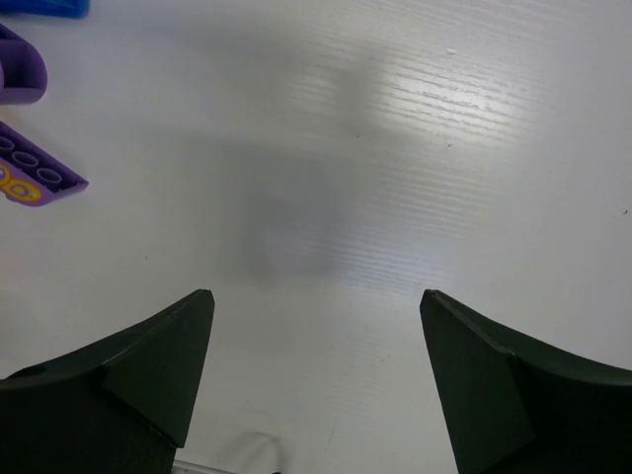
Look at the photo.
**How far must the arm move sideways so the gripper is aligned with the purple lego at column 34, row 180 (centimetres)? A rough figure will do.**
Probably 16 centimetres left.

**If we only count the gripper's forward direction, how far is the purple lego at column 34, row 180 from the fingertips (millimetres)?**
That'd be 91 millimetres.

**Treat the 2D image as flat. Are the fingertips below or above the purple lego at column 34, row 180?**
The fingertips appear below the purple lego at column 34, row 180 in the 2D image.

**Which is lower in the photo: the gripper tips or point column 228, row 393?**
In the photo, point column 228, row 393 appears lower than the gripper tips.

